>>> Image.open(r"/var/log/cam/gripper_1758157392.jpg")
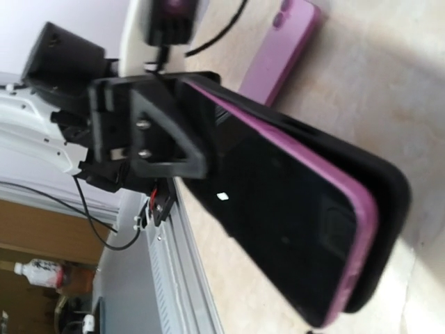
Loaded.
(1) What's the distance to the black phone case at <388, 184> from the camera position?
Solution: about 4.3 inches
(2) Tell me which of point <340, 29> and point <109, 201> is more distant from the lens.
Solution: point <109, 201>
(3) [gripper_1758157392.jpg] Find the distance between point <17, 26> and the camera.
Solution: about 24.5 inches
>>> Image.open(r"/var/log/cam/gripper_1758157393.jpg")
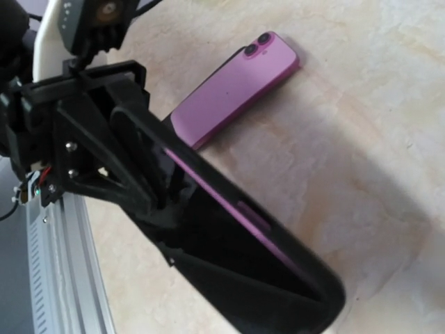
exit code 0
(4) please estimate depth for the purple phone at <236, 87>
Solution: about 13.6 inches
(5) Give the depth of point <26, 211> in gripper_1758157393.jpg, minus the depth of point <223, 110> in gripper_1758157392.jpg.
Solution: 13.9 inches
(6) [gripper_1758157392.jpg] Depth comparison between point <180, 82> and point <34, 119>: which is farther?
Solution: point <34, 119>
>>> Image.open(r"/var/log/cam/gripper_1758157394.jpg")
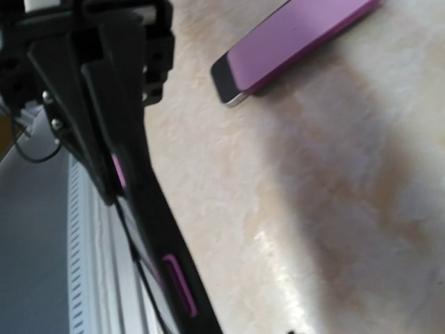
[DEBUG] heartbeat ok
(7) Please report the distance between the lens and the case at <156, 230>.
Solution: about 4.0 inches
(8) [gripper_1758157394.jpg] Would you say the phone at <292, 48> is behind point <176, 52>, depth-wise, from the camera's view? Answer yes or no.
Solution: no
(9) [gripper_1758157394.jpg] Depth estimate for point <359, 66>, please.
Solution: about 10.1 inches
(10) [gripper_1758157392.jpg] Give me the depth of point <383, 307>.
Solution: about 7.4 inches
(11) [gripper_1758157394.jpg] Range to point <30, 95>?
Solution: about 7.2 inches
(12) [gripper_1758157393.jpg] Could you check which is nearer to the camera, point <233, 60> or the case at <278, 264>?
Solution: the case at <278, 264>
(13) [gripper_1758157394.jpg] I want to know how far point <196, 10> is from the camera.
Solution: about 18.5 inches
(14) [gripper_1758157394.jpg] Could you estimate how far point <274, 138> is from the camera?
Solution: about 11.0 inches
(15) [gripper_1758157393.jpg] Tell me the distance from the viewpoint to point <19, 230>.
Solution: about 20.2 inches
